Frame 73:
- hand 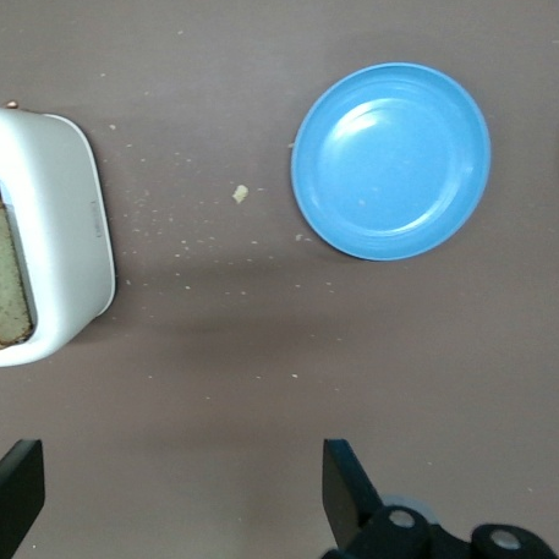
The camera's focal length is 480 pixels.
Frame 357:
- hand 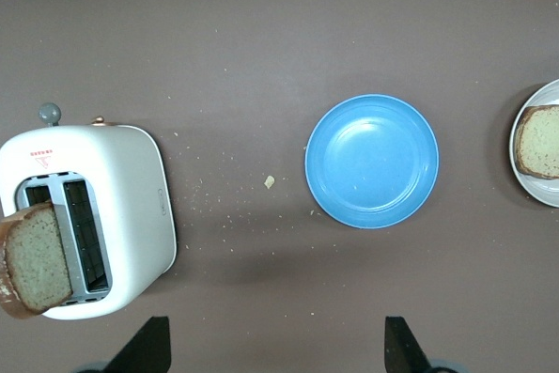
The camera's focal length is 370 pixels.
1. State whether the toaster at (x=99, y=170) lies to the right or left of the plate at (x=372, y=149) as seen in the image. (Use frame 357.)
Left
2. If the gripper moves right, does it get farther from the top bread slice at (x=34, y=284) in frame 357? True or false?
True
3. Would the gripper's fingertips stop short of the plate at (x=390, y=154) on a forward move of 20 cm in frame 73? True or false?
True
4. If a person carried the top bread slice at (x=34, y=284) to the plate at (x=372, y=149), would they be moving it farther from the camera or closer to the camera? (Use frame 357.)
Farther
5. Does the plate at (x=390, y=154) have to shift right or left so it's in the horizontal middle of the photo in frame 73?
Left
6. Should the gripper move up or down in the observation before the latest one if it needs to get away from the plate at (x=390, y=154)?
Down
